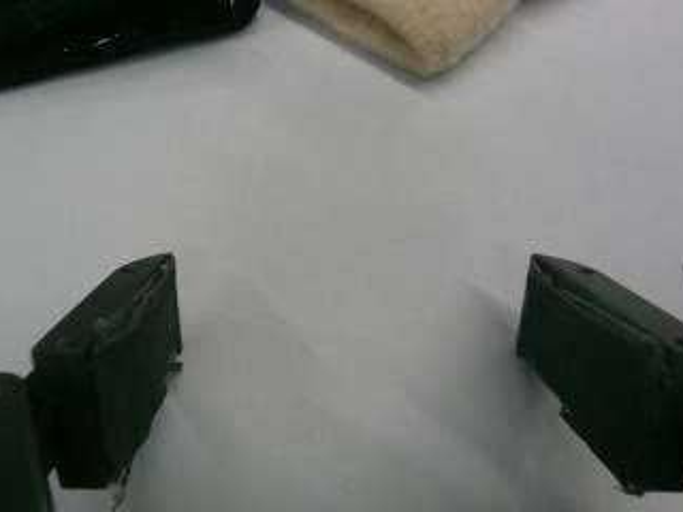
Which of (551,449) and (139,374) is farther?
(551,449)

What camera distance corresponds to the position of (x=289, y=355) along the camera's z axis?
103 mm

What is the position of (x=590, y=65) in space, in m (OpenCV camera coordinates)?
(0.081, -0.063, 0.157)

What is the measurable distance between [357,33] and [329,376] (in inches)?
4.29

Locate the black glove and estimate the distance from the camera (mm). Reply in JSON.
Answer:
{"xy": [20, 37], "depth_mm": 129}

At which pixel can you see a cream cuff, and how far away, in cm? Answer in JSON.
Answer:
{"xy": [415, 33], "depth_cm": 13.7}

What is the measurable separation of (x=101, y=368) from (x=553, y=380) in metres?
0.072

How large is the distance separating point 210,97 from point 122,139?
0.095 ft

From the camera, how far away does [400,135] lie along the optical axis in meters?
0.136

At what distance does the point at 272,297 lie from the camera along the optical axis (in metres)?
0.109

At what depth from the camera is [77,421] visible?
5.9cm

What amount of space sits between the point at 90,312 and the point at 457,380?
0.246 ft

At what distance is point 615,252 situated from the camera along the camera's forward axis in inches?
4.79

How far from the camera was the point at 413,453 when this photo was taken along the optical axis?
0.095 meters

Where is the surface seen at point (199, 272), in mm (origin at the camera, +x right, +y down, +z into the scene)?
(-35, 4, 111)

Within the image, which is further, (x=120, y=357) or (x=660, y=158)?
(x=660, y=158)

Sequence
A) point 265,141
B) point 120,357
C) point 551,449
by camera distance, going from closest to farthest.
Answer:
1. point 120,357
2. point 551,449
3. point 265,141

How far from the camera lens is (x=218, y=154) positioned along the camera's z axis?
12.9cm

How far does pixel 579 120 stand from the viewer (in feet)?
0.472
